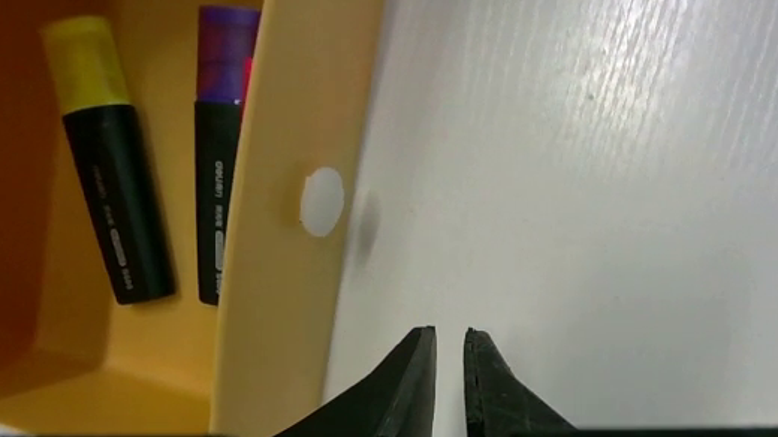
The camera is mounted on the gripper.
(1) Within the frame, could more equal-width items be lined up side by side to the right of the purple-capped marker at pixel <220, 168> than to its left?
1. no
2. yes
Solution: 2
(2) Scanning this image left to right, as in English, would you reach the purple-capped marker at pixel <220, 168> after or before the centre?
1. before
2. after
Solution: 1
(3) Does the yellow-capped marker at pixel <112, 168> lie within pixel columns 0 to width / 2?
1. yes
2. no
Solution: 1
